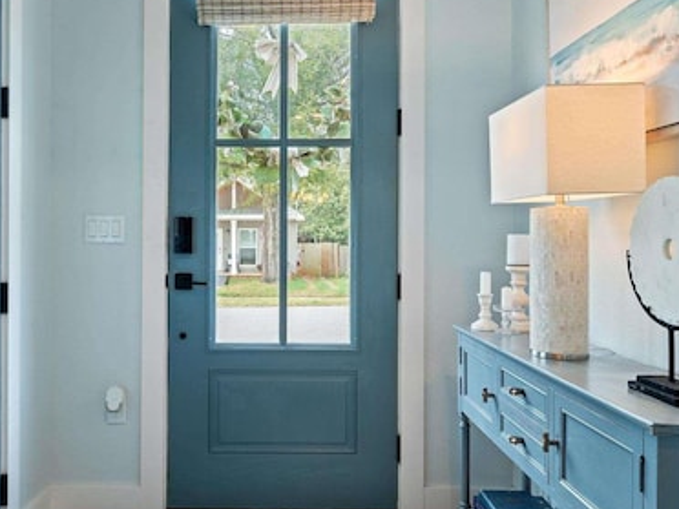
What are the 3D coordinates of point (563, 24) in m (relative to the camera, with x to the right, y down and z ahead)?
(0.73, -0.76, 2.29)

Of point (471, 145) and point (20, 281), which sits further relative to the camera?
point (471, 145)

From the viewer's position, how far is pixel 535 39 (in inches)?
99.9

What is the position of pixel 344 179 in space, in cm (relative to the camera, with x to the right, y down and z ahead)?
(1, -31, 274)

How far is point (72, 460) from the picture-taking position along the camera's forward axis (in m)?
2.62

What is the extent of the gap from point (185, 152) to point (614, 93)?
5.31 feet

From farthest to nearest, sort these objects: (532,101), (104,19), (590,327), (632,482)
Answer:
1. (104,19)
2. (590,327)
3. (532,101)
4. (632,482)

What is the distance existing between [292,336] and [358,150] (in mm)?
802

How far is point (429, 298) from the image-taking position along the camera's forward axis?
273cm

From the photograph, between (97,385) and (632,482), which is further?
(97,385)

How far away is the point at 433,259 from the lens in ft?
8.97

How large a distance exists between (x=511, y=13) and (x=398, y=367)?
1489 mm

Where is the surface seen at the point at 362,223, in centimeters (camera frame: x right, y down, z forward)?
(9, -13, 273)

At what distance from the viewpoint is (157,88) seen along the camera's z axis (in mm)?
2608

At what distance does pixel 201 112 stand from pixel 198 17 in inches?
14.8

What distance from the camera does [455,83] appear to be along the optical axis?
2.73 m

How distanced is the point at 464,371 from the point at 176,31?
5.63 feet

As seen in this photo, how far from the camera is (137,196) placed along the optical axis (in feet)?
8.60

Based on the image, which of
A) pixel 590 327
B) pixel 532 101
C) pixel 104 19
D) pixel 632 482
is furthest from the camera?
pixel 104 19

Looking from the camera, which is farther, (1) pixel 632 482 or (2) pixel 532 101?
(2) pixel 532 101

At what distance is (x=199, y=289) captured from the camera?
2.68m

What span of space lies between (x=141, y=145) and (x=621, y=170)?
1762mm

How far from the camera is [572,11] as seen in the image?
2.23 m
